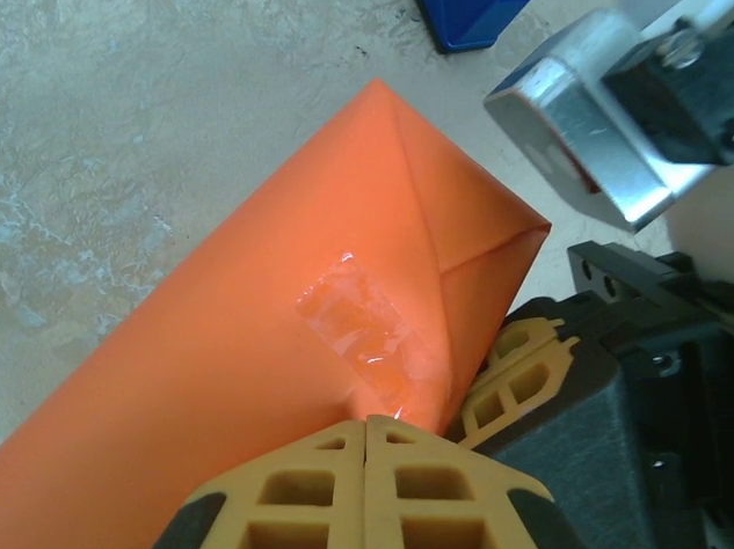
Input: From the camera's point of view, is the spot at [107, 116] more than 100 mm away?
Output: yes
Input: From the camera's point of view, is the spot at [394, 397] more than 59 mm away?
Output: yes
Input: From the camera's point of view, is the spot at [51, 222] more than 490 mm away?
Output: no
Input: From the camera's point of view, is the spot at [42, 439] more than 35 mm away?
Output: yes
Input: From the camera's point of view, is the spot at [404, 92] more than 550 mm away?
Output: no
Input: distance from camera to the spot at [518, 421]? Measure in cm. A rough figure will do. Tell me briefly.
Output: The spot at [518, 421] appears at a camera distance of 10 cm.
